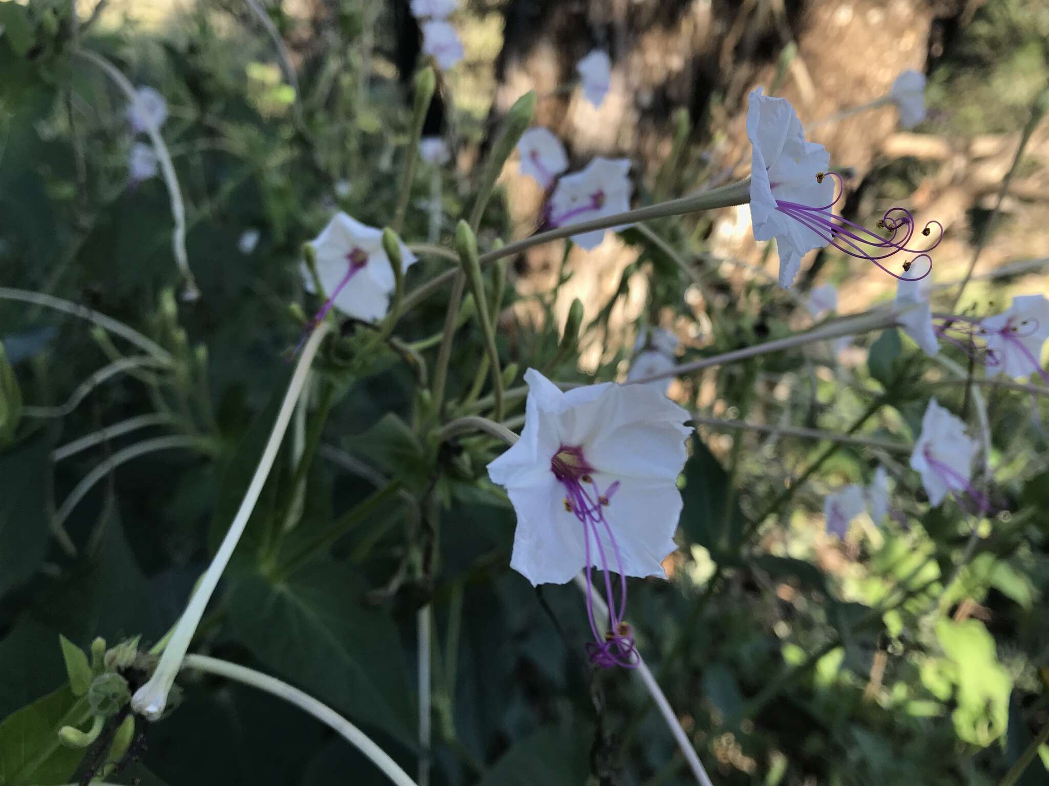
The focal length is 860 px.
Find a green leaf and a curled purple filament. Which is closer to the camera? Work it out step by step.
Green leaf: at (328, 642), depth ≈ 21.5 cm
Curled purple filament: at (594, 525), depth ≈ 16.3 cm
Comparison: 16.3 < 21.5
Closer to the camera: curled purple filament
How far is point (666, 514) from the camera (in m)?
0.161
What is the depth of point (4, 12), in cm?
23.3
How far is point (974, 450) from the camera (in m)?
0.245
